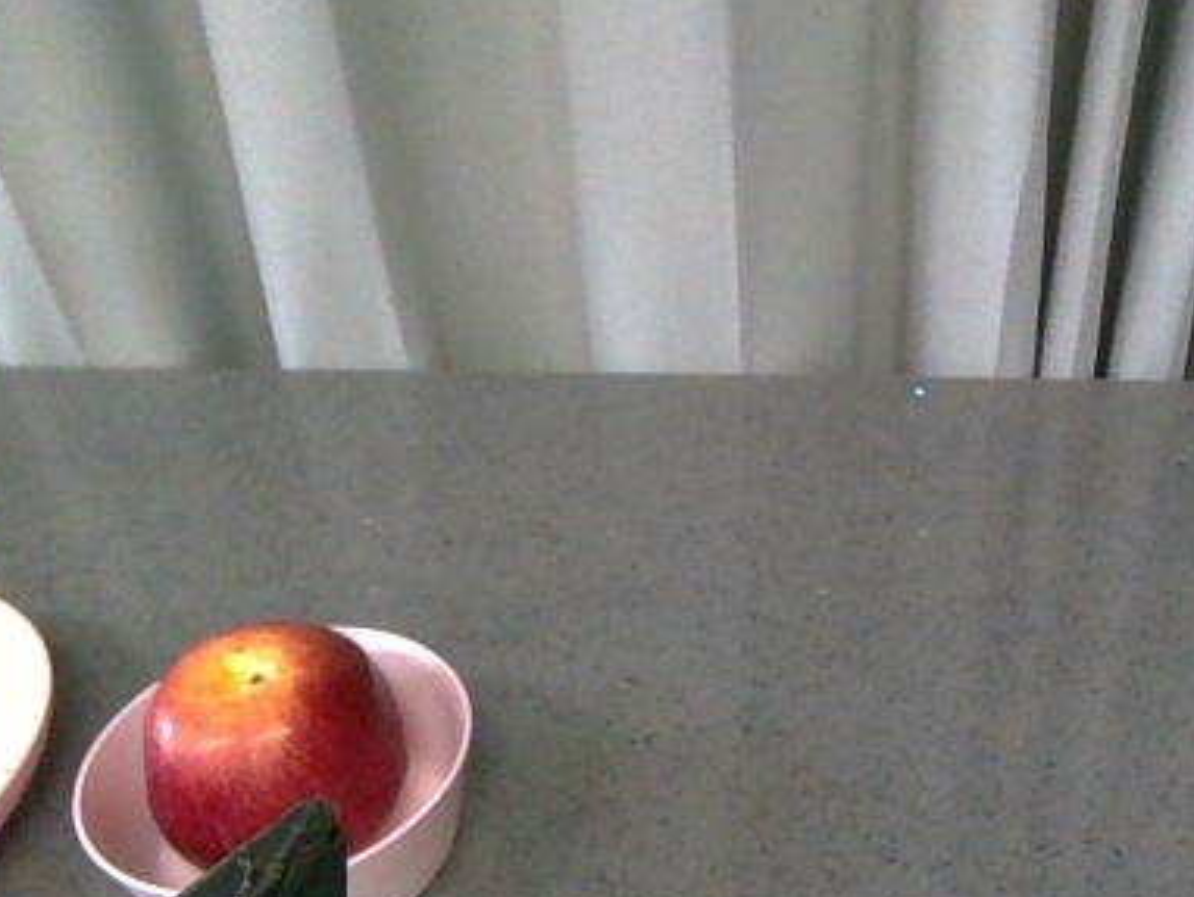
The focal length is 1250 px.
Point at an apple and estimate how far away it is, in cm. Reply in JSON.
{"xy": [273, 714], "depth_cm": 35.3}
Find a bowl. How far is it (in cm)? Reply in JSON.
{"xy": [392, 870], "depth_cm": 35.9}
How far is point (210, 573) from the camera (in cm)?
53.9
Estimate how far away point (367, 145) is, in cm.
63.6
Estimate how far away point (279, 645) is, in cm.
36.6
